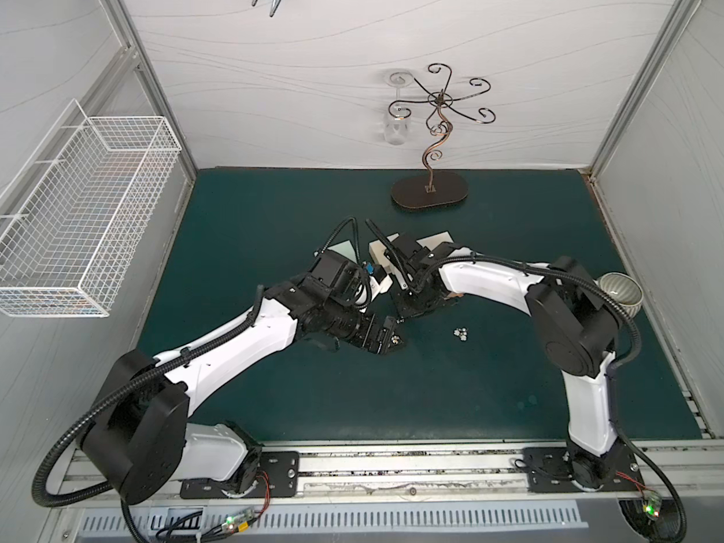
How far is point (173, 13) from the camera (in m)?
0.908
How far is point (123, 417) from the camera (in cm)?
45.0
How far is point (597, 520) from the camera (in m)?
0.711
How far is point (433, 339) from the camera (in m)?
0.920
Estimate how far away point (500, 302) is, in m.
0.631
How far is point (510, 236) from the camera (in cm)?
110.2
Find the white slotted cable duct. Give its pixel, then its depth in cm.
(552, 516), 71.7 cm
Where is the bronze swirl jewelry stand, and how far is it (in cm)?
(442, 115), 98.8 cm
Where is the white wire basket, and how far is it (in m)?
(112, 189), 0.760 m
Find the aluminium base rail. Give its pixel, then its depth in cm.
(651, 469), 72.6 cm
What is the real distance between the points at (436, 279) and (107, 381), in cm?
45.9
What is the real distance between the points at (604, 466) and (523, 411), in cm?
19.5
